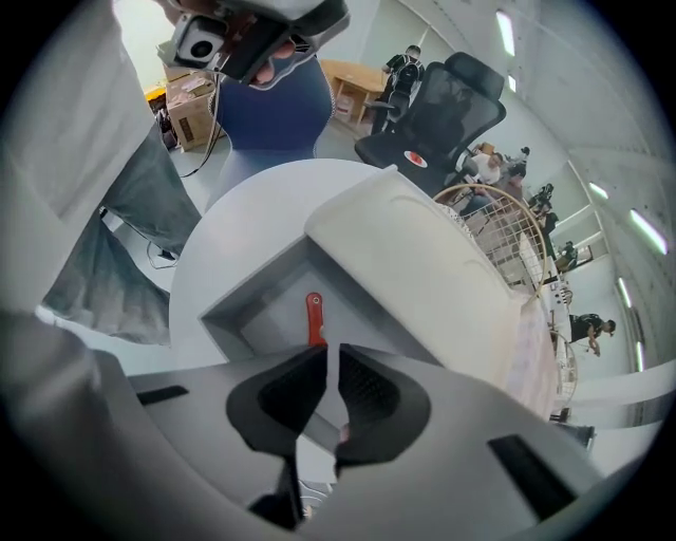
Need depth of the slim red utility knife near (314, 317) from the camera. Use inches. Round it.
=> 6 inches, roughly.
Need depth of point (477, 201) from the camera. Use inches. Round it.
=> 57 inches, roughly.
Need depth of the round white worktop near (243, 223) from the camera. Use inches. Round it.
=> 8 inches, roughly.
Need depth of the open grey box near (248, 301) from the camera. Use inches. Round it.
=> 6 inches, roughly.
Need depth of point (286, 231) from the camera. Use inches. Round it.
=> 8 inches, roughly.
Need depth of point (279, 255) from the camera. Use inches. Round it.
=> 5 inches, roughly.
